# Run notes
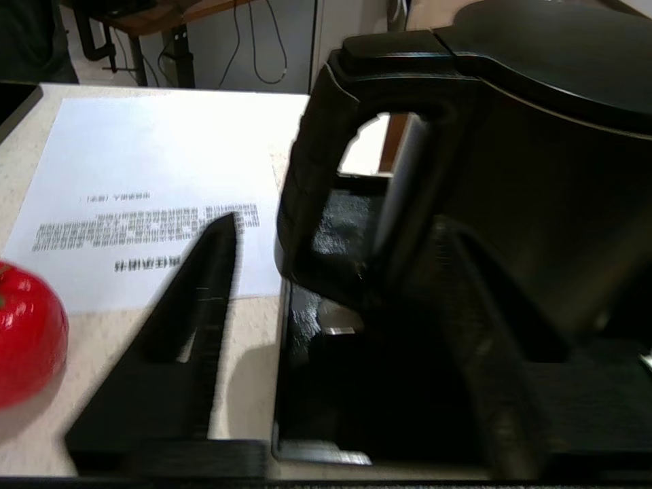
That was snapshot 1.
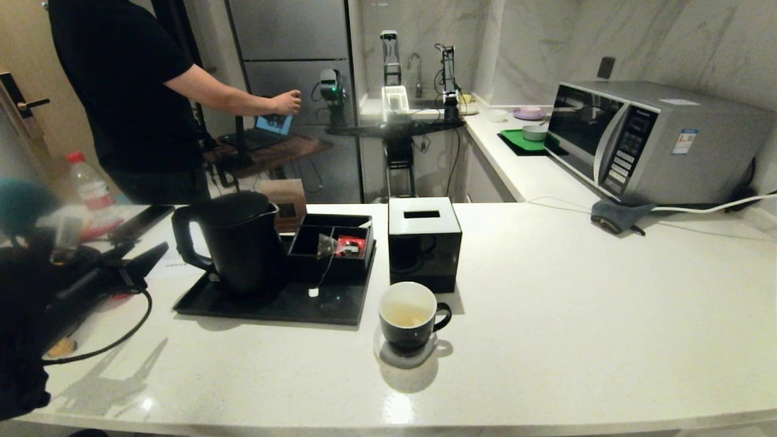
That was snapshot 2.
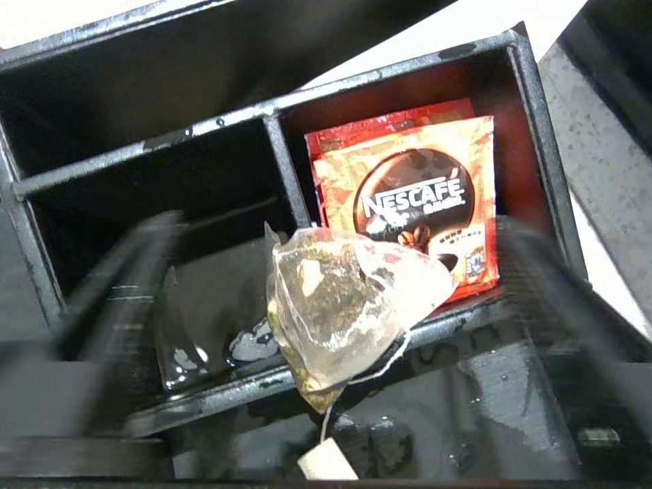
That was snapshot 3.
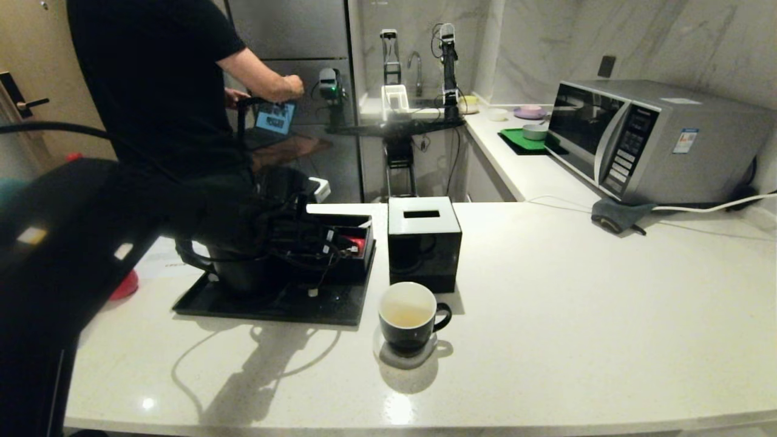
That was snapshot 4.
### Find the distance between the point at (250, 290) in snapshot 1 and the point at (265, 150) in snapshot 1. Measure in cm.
16.9

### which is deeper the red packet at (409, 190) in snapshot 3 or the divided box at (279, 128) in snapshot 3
red packet

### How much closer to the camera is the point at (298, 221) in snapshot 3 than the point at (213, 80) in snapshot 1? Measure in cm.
128.5

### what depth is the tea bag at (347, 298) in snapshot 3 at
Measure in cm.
11.9

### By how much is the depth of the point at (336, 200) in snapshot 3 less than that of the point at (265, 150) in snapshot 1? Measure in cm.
26.5

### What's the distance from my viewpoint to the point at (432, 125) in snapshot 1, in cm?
17.6

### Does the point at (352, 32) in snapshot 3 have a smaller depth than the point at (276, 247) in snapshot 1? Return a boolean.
True

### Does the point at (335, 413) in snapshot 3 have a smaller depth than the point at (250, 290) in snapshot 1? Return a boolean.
True

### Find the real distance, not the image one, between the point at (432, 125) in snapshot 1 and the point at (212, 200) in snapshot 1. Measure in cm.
23.7

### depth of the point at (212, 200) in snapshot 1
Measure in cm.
36.9

